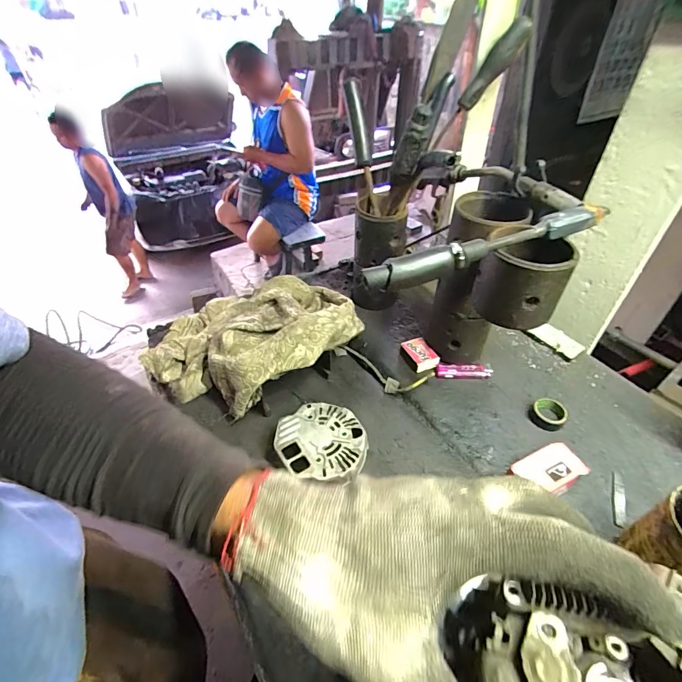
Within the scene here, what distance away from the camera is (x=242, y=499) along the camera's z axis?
0.634 ft

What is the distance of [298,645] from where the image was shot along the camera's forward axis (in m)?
0.35

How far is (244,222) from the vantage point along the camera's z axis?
96.89 inches

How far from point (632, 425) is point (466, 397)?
8.36 inches

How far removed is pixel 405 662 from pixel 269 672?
26.7 cm

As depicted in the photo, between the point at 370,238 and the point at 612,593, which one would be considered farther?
the point at 370,238

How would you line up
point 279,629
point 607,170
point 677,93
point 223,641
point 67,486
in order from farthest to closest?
point 223,641 → point 607,170 → point 677,93 → point 279,629 → point 67,486

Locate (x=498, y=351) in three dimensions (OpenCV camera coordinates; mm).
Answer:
(245, 16, 606)

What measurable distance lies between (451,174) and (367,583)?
1.780 ft

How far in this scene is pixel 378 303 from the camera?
0.69 meters

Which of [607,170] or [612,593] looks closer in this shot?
[612,593]

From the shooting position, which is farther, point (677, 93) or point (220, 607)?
point (220, 607)

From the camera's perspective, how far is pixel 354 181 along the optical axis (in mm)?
2716

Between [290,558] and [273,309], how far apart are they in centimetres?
41.5

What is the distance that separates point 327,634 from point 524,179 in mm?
479

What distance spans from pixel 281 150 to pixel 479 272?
2039 mm

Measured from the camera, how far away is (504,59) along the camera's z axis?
0.47 m

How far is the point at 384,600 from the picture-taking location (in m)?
0.16

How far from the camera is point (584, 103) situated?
179.3 centimetres

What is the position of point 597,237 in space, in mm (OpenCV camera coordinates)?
(429, -174, 654)

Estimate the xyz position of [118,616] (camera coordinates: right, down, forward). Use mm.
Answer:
(-258, 320, 454)

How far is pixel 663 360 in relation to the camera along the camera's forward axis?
2.467 ft

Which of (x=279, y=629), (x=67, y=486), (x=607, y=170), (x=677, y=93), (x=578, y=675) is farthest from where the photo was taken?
(x=607, y=170)
